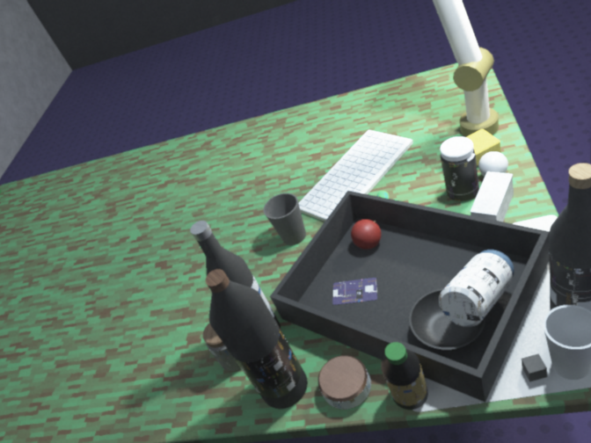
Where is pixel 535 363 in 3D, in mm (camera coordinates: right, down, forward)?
(361, 214, 849)

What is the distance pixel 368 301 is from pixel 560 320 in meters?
0.333

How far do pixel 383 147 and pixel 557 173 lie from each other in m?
1.020

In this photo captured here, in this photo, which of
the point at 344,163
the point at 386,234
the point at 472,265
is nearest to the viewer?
the point at 472,265

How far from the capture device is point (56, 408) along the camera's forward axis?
1102 millimetres

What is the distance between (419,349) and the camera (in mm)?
868

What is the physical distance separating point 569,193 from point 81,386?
968mm

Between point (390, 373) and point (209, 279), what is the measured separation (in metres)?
0.304

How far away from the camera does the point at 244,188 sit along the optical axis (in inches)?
56.20

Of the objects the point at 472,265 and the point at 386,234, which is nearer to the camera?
the point at 472,265

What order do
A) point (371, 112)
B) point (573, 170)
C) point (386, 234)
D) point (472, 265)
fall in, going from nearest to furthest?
point (573, 170)
point (472, 265)
point (386, 234)
point (371, 112)

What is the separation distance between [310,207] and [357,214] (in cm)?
11.9

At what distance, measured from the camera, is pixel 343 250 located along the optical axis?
1.163 metres

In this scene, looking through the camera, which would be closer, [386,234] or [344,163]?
[386,234]

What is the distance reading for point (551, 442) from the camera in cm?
142.4

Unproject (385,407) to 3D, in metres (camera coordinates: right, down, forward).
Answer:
(0.145, 0.301, 0.898)

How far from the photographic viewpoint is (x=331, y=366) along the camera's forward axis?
0.941 metres

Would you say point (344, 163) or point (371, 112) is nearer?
point (344, 163)

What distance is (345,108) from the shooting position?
5.056ft

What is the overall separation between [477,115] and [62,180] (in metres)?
1.278

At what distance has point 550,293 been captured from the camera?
0.891 meters

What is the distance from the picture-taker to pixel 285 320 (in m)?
1.082

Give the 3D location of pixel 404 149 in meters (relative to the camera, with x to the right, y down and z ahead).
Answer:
(0.260, -0.171, 1.324)
